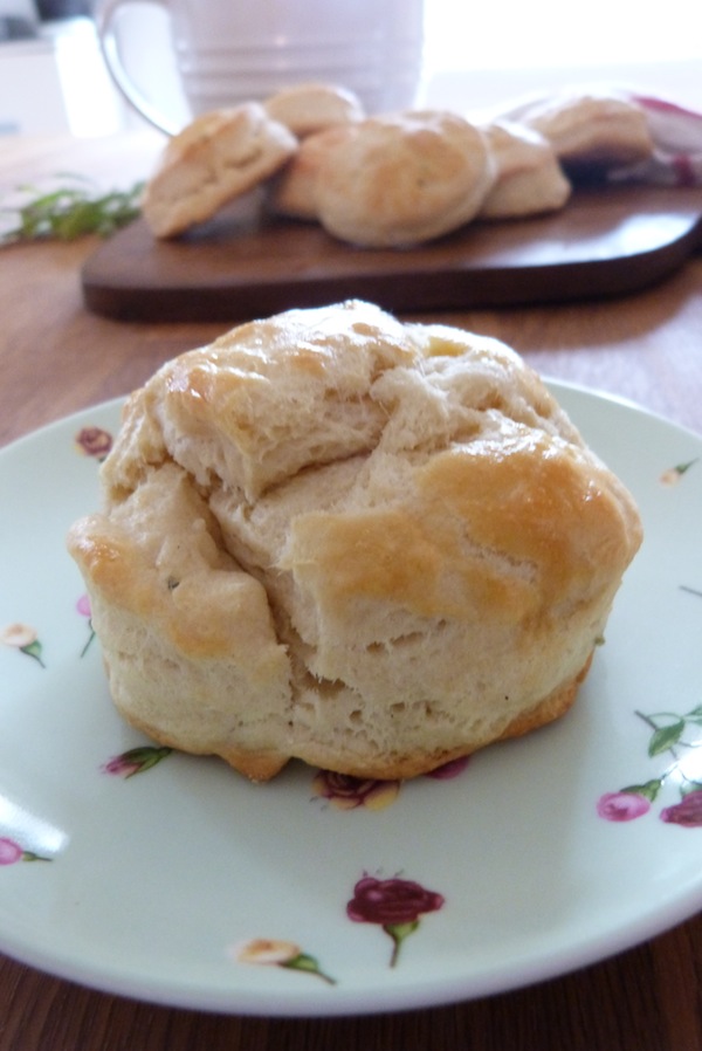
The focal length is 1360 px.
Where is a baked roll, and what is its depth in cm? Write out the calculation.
Pixel: (349, 549)
Edges: (77, 563), (639, 530)
Size in the image = sqrt((639 - 77)**2 + (563 - 530)**2) = 563 px
Actual size ~ 7.2 cm
Depth = focal length * actual size / size in the image = 1360 * 7.2 / 563 = 17.4 cm
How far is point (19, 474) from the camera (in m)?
0.227
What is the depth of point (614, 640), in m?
0.192
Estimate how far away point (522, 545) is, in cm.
16.9
